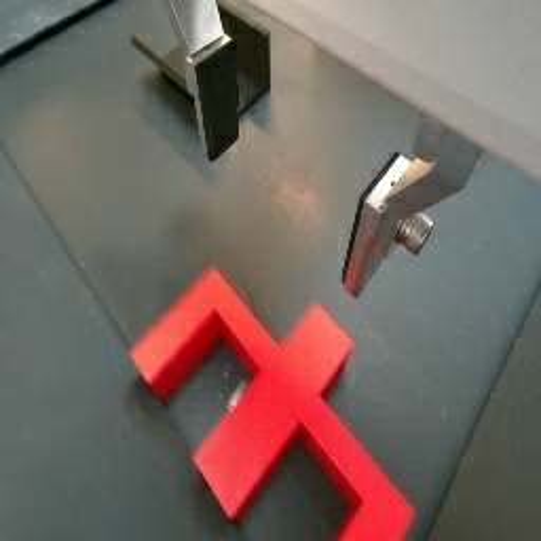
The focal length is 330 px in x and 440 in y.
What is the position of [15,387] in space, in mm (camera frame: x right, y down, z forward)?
(-128, 45, 168)

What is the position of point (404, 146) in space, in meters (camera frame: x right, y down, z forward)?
(0.133, -0.088, 0.311)

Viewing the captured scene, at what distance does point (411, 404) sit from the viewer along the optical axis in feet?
0.69

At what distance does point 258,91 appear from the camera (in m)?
0.34

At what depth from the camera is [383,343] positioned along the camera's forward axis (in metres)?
0.23

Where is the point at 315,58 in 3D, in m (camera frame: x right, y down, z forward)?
(0.059, -0.183, 0.377)

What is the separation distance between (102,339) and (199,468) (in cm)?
9.9

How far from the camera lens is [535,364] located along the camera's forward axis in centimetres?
19.9

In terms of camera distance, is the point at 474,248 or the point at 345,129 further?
the point at 345,129

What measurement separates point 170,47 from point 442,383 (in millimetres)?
392

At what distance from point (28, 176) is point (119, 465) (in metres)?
0.26

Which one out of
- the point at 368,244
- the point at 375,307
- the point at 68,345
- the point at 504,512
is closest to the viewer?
the point at 368,244

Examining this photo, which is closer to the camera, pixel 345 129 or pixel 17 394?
pixel 17 394

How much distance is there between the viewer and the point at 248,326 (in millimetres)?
206

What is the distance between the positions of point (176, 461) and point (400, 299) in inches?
6.87

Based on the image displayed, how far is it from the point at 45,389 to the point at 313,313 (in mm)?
155

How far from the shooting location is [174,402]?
21.8 centimetres

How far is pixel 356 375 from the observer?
22.1cm

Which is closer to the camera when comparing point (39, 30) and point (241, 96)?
point (241, 96)

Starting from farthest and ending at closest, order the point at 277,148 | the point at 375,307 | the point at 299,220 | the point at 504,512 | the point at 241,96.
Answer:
1. the point at 241,96
2. the point at 277,148
3. the point at 299,220
4. the point at 375,307
5. the point at 504,512

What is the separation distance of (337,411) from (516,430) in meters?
0.10

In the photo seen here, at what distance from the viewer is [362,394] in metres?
0.22

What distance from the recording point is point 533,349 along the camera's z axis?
0.676 ft
